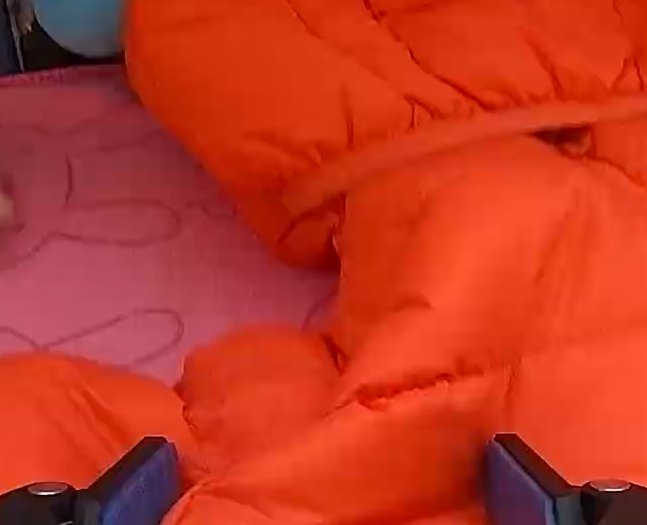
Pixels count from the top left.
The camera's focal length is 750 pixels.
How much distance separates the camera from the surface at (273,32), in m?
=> 0.235
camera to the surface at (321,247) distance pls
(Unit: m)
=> 0.243
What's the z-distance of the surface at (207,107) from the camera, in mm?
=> 236
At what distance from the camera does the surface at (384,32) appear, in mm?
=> 242
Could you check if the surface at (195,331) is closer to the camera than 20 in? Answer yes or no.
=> yes
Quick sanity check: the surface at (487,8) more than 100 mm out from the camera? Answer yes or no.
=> yes
